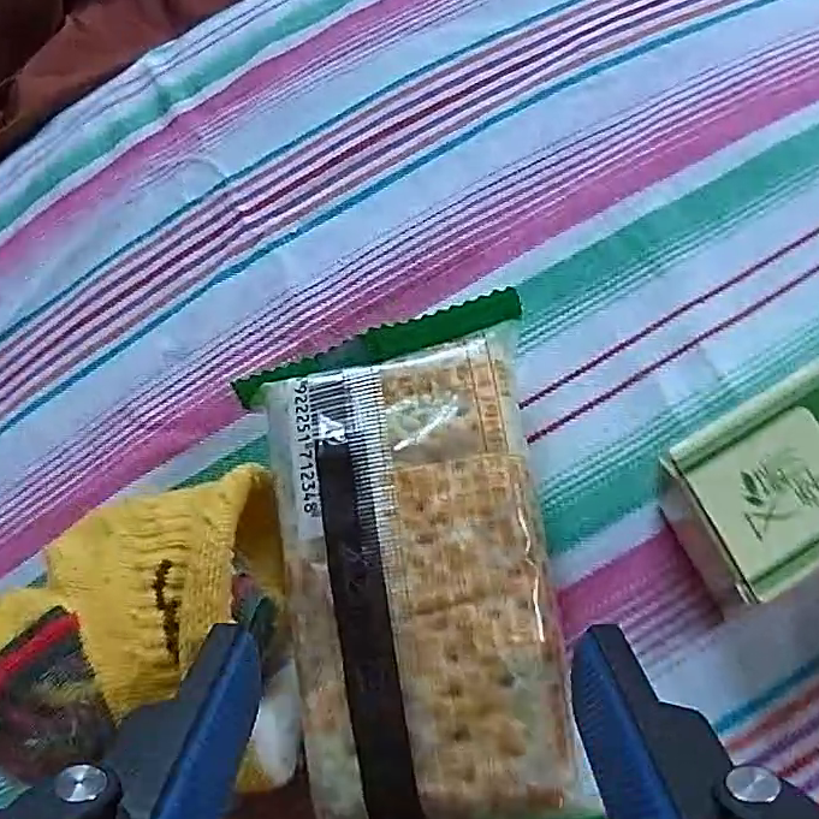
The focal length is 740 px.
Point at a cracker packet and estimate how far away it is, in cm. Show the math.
Pixel: (426, 636)
Edge pixels: (287, 596), (546, 556)
Apparent size = √((546 − 287)² + (596 − 556)²) = 262 px
Real size ≈ 4.6 cm
Distance = focal length × real size / apparent size = 740 × 4.6 / 262 = 13.0 cm
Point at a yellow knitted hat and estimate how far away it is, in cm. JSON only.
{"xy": [144, 571], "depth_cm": 12.4}
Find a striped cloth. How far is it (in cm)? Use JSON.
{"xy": [733, 83], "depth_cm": 16.6}
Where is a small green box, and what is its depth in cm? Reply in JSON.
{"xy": [773, 491], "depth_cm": 10.7}
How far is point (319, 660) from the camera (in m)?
0.123
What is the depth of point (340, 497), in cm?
13.1
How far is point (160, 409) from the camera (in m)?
0.171
